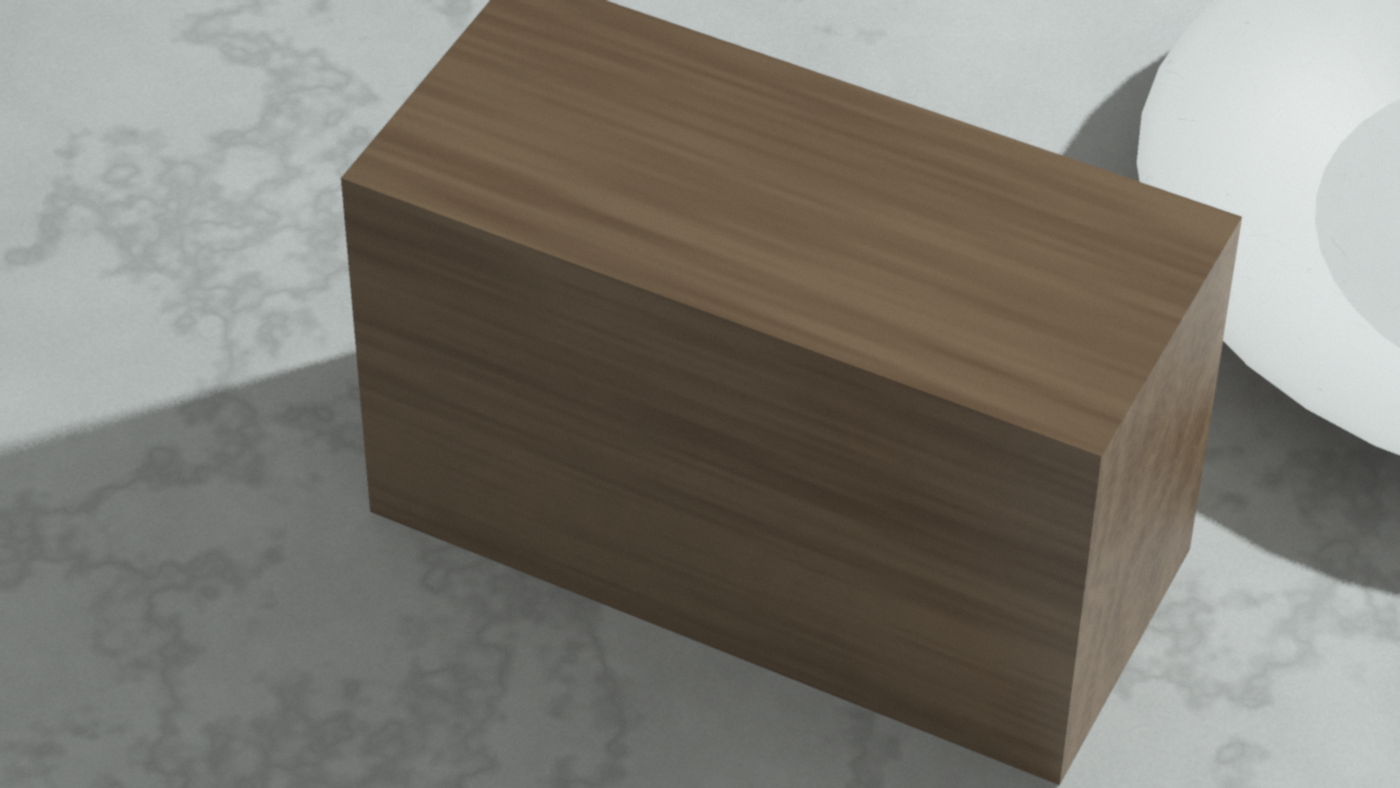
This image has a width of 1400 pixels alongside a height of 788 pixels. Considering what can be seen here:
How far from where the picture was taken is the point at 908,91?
0.760 m

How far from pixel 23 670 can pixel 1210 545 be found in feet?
0.707

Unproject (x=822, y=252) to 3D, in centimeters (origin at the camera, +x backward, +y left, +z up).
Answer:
(-60.7, -2.0, 2.3)

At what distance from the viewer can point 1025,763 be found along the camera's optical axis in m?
0.638

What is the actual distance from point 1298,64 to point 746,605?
18.6 centimetres

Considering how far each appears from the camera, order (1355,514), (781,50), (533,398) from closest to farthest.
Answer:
1. (533,398)
2. (1355,514)
3. (781,50)

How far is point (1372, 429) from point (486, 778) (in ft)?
0.569

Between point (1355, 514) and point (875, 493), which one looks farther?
point (1355, 514)

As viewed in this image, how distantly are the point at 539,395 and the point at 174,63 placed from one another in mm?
169

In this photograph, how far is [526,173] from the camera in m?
0.620

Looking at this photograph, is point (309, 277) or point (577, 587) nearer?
point (577, 587)

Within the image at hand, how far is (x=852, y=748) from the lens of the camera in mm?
643

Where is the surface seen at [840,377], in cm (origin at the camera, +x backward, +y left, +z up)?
(-59.3, -2.3, 0.3)

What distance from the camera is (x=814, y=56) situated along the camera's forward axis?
767mm

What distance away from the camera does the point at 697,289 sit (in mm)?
601

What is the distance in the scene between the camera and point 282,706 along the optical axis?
0.649 meters

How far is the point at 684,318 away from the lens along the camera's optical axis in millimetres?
601
